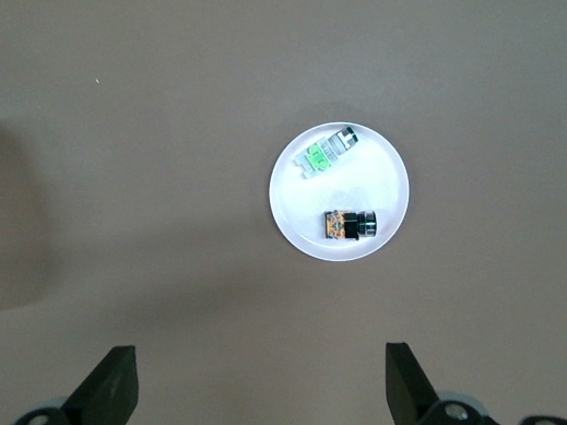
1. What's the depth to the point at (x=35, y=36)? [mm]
548 millimetres
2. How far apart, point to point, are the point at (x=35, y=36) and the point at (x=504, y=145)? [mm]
641 millimetres
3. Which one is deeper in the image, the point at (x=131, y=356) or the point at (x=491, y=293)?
the point at (x=491, y=293)
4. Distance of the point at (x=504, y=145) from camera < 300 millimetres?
no
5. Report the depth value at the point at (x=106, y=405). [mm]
128 millimetres
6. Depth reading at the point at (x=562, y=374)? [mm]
606 millimetres
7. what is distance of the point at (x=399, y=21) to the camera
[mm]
539 millimetres
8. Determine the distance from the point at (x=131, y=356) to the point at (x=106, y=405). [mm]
25 millimetres
